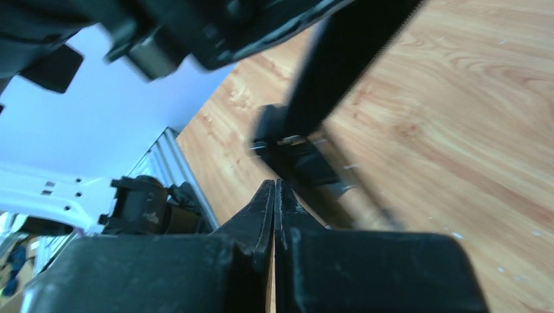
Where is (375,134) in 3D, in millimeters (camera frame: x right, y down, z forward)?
(127, -25, 349)

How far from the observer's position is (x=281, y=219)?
0.301 ft

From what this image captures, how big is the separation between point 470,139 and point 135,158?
2.206ft

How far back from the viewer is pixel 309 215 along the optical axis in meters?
0.096

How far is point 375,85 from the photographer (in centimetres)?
37.9

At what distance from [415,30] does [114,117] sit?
59.4 cm

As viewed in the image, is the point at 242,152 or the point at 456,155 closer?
the point at 456,155

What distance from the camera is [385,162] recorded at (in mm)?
327

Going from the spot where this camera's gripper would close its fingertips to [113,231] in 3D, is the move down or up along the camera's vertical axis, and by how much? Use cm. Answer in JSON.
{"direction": "down", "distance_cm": 7.6}

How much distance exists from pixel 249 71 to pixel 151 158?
31.4cm

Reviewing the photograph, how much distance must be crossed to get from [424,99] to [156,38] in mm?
340

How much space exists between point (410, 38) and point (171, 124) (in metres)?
0.538

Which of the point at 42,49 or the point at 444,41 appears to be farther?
the point at 444,41

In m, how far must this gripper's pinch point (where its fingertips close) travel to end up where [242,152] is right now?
0.339

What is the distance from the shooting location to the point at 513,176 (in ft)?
0.823

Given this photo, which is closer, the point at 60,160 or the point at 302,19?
the point at 302,19

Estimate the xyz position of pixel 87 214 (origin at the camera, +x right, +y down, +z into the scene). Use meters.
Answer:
(-0.222, 0.072, 0.331)

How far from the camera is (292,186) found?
135 mm

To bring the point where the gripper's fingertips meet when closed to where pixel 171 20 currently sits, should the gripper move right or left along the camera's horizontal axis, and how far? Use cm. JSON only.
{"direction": "left", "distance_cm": 1.6}

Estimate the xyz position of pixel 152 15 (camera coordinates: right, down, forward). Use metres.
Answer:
(-0.028, -0.032, 0.063)

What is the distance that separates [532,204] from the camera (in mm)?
235

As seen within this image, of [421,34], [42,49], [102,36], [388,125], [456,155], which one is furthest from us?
[102,36]

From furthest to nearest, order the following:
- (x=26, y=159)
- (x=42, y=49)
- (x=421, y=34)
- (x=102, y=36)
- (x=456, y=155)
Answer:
1. (x=26, y=159)
2. (x=102, y=36)
3. (x=421, y=34)
4. (x=456, y=155)
5. (x=42, y=49)

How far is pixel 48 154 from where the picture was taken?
57.8 centimetres

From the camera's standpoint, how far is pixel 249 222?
3.50 inches

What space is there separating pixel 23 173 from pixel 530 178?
0.517 meters

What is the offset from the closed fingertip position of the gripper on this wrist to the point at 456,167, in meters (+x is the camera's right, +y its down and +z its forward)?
(0.190, -0.005, 0.131)
